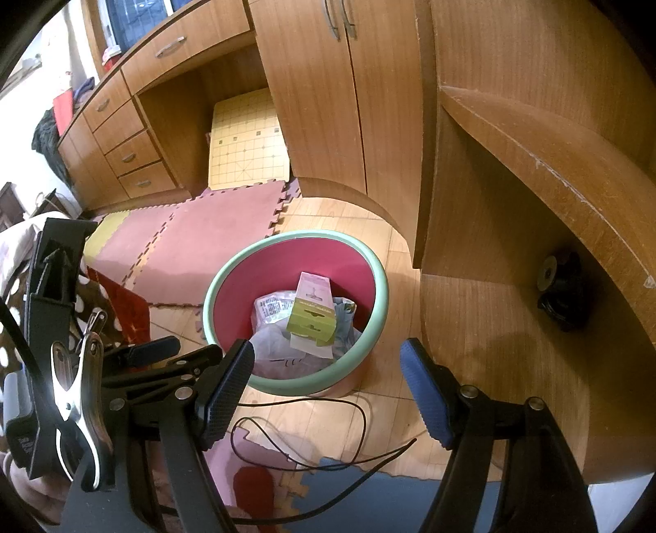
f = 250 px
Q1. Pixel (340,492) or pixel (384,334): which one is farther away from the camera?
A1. pixel (384,334)

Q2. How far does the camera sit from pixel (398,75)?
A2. 28 cm

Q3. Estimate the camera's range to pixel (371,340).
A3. 27 cm

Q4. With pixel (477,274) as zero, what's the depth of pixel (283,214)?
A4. 42 cm

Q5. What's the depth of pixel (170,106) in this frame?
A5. 75 cm

